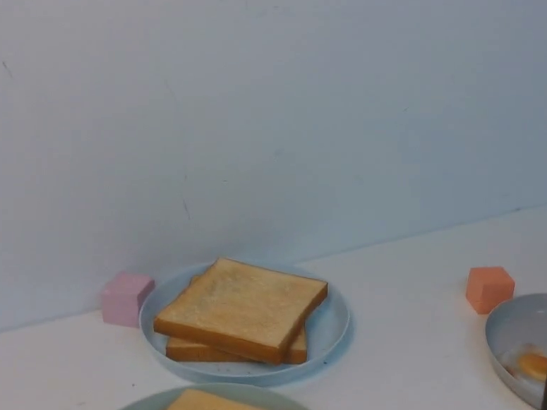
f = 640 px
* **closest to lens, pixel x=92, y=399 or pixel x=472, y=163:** pixel x=92, y=399
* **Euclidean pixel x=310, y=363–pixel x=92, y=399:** 167mm
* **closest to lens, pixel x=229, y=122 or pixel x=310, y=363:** pixel x=310, y=363
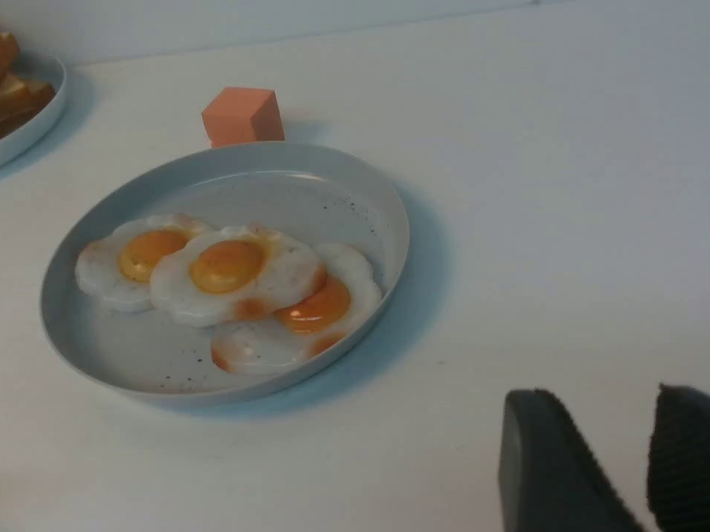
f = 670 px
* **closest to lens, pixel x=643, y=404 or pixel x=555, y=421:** pixel x=555, y=421
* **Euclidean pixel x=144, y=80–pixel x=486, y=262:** 333mm
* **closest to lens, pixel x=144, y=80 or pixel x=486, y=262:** pixel x=486, y=262
